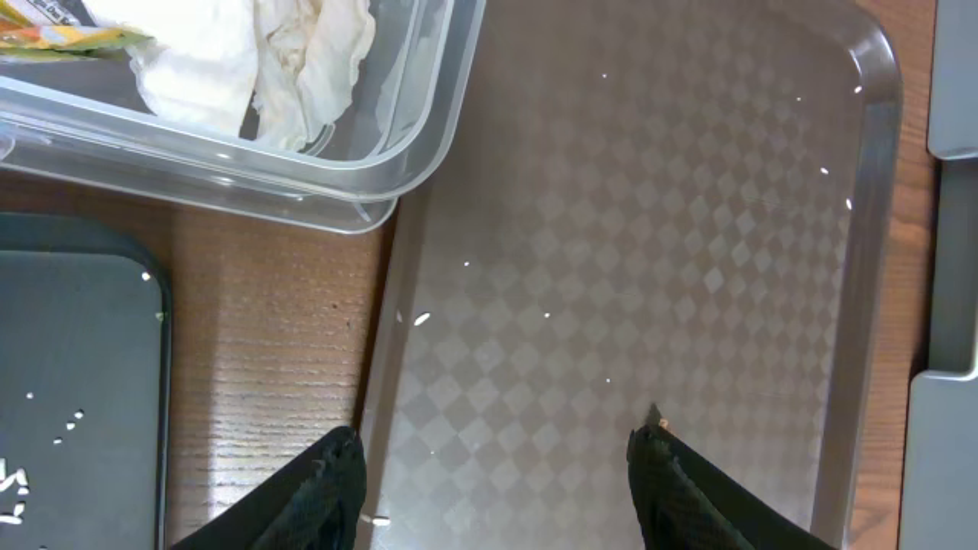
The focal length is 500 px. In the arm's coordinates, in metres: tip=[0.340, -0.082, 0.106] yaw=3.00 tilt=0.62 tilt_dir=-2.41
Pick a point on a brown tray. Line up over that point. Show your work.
Brown tray: pixel (636, 262)
Where the gripper would land: (373, 360)
Gap right in the picture ≈ 0.128 m
Gap up in the picture ≈ 0.042 m
Picture right, in the arm's axes = (cos(yaw), sin(yaw)) = (cos(3.00), sin(3.00)) = (-0.990, 0.141)
Picture up, in the arm's axes = (-sin(yaw), cos(yaw)) = (-0.141, -0.990)
Move = gap right × picture right + gap up × picture up = 0.128 × (-0.990, 0.141) + 0.042 × (-0.141, -0.990) = (-0.133, -0.024) m
New position = tip + move = (0.340, -0.082) + (-0.133, -0.024) = (0.207, -0.106) m
Length of the move = √((-0.133)² + (-0.024)²) = 0.135 m
Lined up to begin with (within 0.02 m)? 0.135 ≥ 0.02, so no
